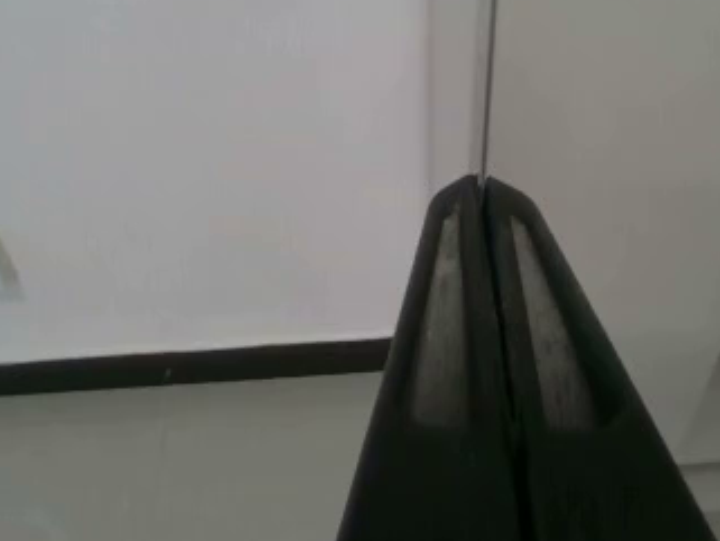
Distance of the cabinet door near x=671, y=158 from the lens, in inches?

Depth: 22.6 in.

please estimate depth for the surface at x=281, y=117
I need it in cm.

Close to 90.0 cm.

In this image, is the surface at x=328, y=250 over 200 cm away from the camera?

no

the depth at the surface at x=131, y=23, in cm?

Depth: 81.6 cm.

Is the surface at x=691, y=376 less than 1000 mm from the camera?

yes

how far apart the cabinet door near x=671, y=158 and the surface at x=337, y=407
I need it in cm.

About 76.0 cm.

